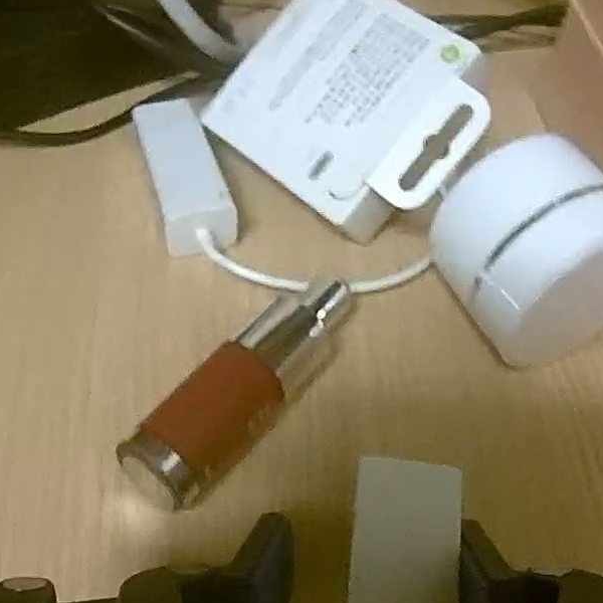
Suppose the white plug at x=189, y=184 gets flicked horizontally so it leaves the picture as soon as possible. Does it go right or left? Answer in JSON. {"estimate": "left"}
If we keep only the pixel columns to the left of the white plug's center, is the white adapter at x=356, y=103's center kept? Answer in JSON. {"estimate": "no"}
